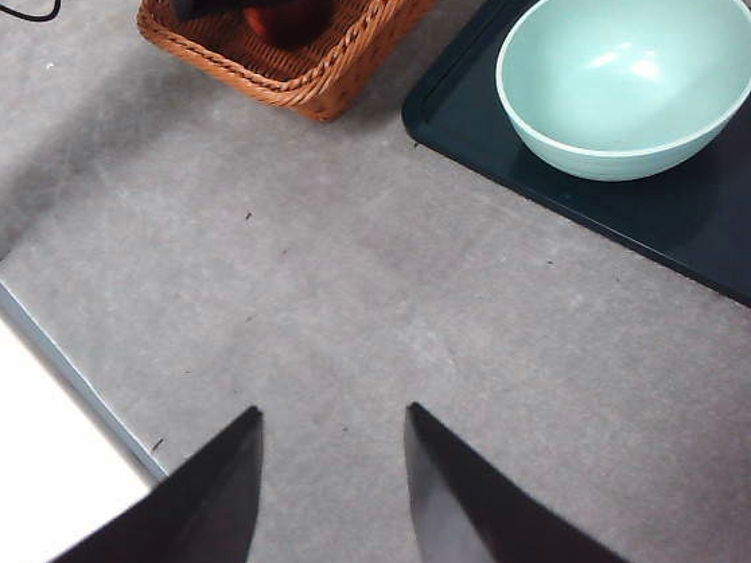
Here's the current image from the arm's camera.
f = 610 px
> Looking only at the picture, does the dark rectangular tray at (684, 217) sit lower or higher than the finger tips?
Higher
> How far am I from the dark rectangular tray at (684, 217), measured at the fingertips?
10.7 inches
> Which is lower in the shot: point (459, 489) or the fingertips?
Point (459, 489)
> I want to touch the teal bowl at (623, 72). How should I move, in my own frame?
Right: 6.7 inches, up: 2.2 inches and forward: 10.6 inches
